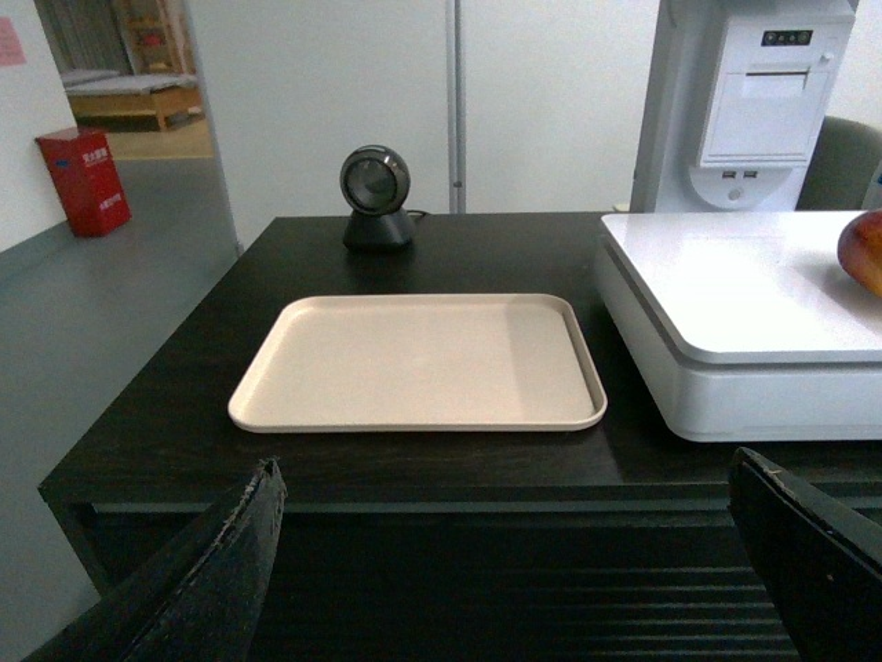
Q: L/R offset to the beige tray from the tips (cm)? Round it. Number only. Count right as positive.
A: -4
Q: what's the forward distance to the beige tray from the fingertips along the tool axis
(in cm) Round it. Number only.
A: 35
